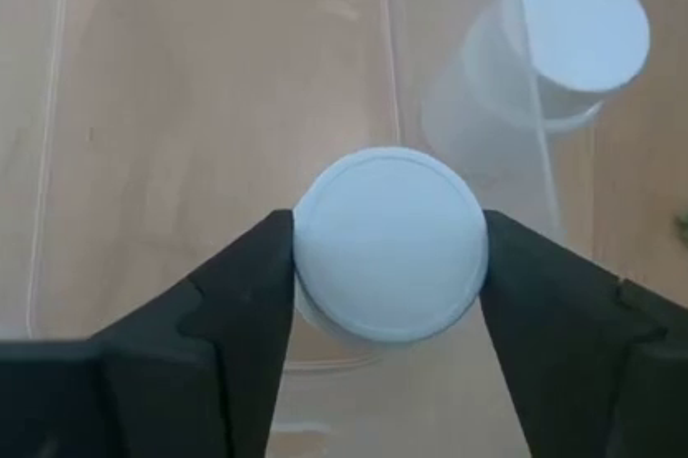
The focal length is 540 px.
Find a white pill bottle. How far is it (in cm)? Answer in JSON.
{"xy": [392, 247], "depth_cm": 9.8}
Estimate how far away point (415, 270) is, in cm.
9.6
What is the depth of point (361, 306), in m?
0.095
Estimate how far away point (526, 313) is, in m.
0.082
